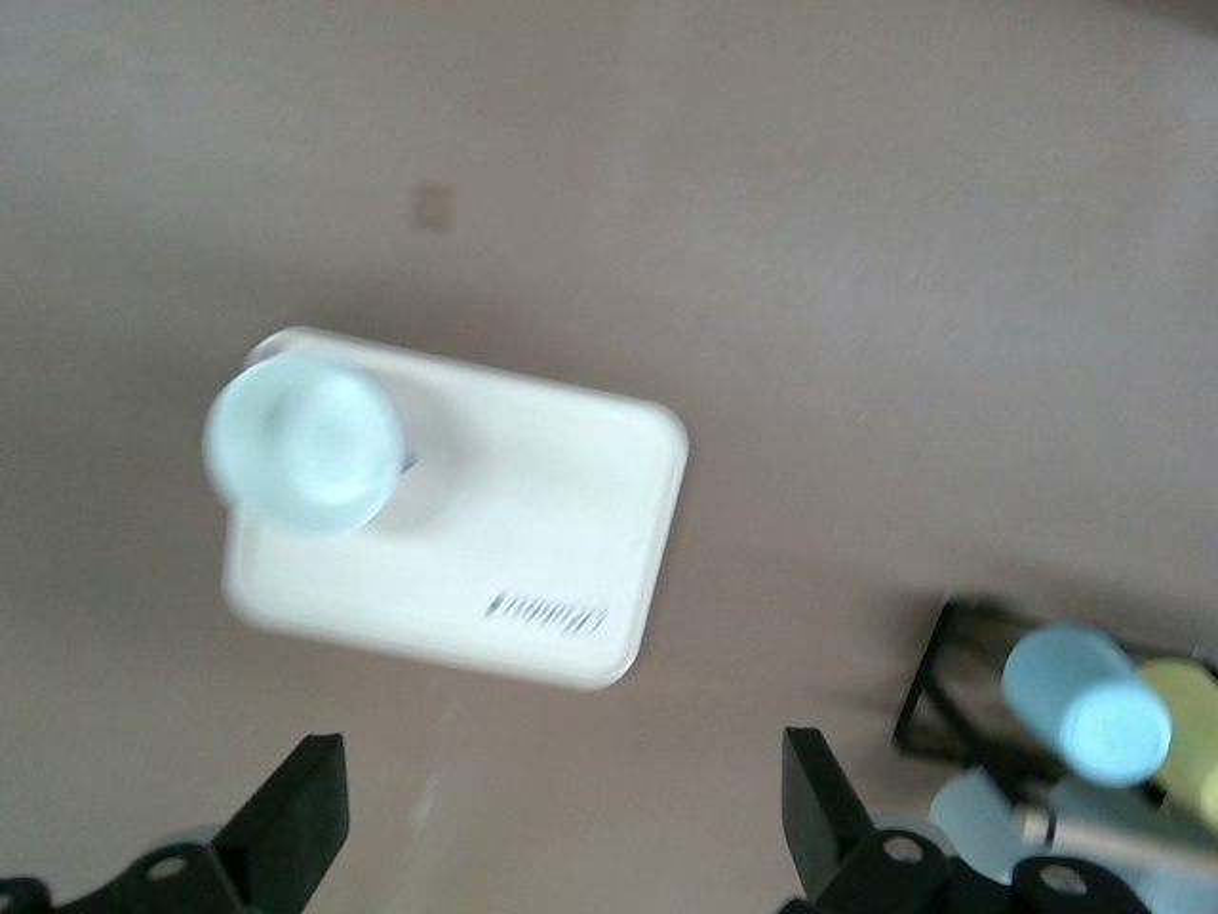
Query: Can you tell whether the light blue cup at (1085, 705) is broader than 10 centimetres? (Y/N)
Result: N
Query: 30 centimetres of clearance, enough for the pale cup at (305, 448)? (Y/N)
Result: Y
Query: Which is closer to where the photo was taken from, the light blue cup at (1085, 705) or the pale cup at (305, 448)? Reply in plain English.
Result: The closer one is the light blue cup.
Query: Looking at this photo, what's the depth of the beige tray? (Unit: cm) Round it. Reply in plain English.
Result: I'd say 54 centimetres.
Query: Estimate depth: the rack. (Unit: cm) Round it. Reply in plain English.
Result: 55 centimetres from the camera.
